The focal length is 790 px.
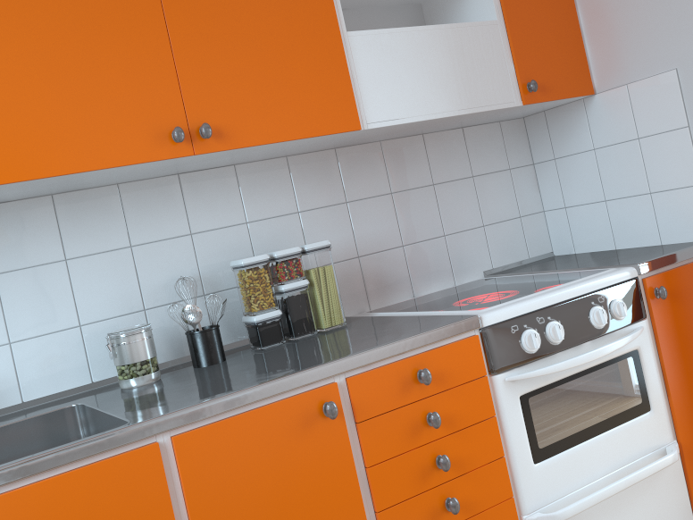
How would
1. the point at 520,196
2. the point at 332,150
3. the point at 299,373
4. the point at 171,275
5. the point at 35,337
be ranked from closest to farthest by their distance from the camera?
the point at 299,373 < the point at 35,337 < the point at 171,275 < the point at 332,150 < the point at 520,196

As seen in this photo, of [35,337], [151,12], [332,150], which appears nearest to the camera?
[151,12]

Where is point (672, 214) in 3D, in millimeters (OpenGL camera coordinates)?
(1062, 149, -2636)

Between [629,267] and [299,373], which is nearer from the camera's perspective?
[299,373]

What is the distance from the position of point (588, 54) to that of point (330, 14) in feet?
3.41

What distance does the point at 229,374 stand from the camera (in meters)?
1.91

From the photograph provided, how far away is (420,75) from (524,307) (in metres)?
0.78

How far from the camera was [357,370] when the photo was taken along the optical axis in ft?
6.04

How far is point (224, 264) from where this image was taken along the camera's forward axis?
2395 millimetres

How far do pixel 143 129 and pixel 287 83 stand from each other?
43 cm

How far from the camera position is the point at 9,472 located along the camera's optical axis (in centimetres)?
143

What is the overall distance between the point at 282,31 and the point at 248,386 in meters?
1.00

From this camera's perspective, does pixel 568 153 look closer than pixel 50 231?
No

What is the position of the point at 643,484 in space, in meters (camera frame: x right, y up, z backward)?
(0.83, -0.63, -2.29)

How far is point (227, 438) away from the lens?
5.42 feet

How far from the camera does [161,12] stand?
197cm

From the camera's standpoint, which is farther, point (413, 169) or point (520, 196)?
point (520, 196)

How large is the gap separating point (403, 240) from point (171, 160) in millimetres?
1007

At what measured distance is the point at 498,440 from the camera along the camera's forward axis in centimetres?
203

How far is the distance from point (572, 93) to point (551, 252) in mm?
663

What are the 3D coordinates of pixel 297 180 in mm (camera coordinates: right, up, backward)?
(-158, 256, -2546)

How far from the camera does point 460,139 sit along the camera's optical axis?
291cm

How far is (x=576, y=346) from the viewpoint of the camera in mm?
2194
